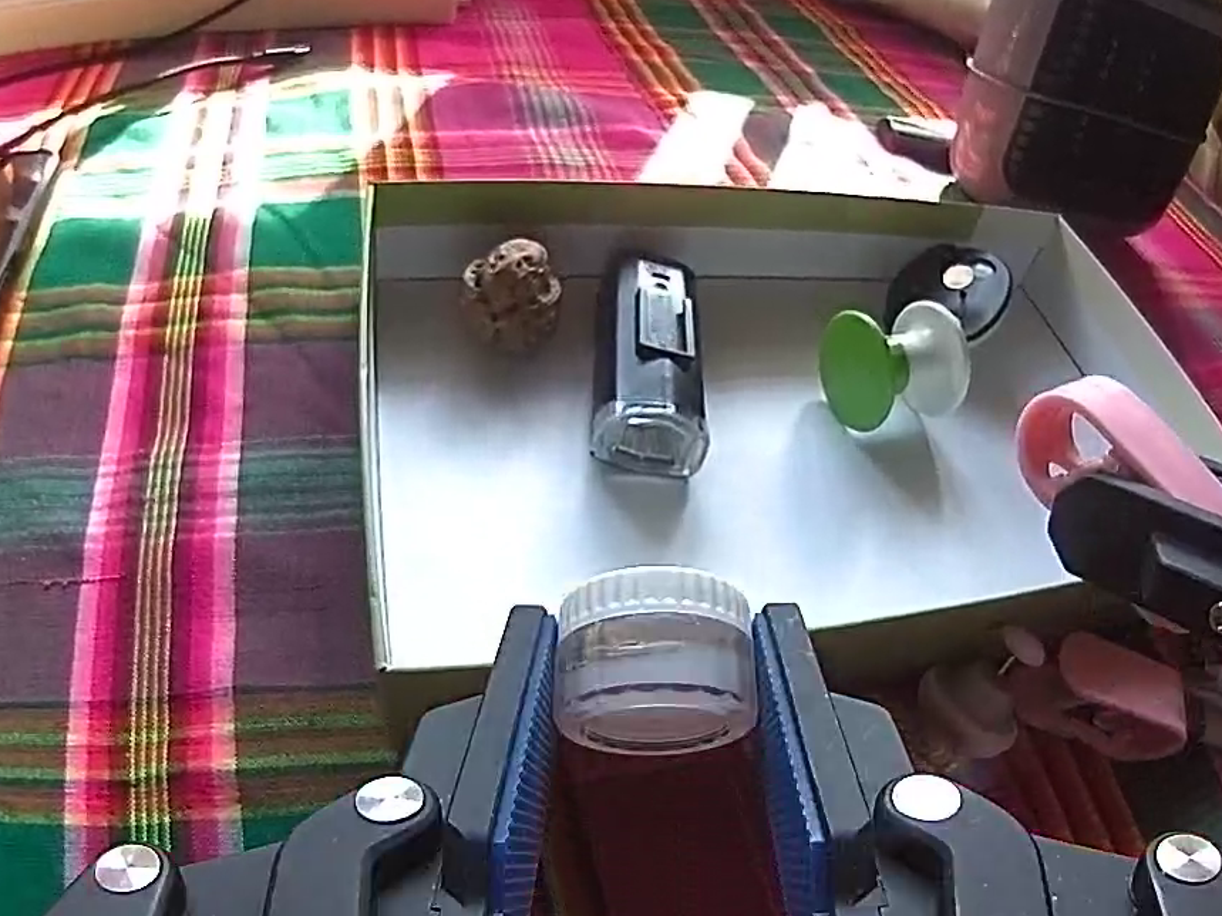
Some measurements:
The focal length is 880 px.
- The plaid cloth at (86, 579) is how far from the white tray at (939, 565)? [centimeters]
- ~21.0 cm
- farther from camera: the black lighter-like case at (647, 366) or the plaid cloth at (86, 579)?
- the black lighter-like case
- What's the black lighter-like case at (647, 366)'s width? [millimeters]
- ~26 mm
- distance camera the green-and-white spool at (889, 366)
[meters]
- ~0.226 m
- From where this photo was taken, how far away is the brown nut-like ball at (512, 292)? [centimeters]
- ~22.1 cm
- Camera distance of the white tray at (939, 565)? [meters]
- ~0.217 m
